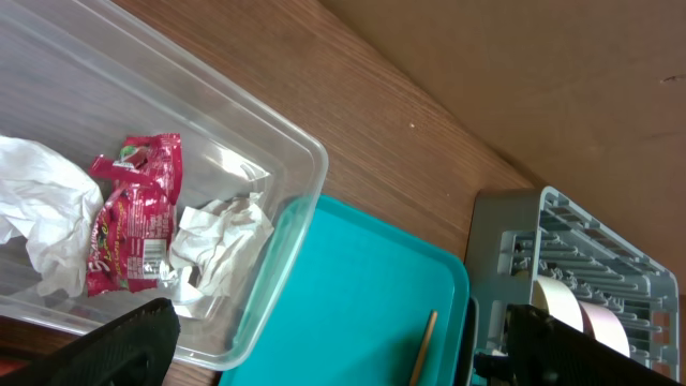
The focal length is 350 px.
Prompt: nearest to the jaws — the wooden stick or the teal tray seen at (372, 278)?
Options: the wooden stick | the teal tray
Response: the teal tray

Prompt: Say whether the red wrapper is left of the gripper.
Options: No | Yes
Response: Yes

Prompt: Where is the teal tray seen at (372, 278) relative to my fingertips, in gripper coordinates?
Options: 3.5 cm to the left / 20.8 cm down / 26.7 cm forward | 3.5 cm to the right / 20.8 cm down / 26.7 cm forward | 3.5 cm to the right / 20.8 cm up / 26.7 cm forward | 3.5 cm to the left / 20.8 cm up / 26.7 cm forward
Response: 3.5 cm to the right / 20.8 cm down / 26.7 cm forward

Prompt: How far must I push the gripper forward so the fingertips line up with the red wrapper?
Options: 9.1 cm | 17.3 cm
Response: 17.3 cm

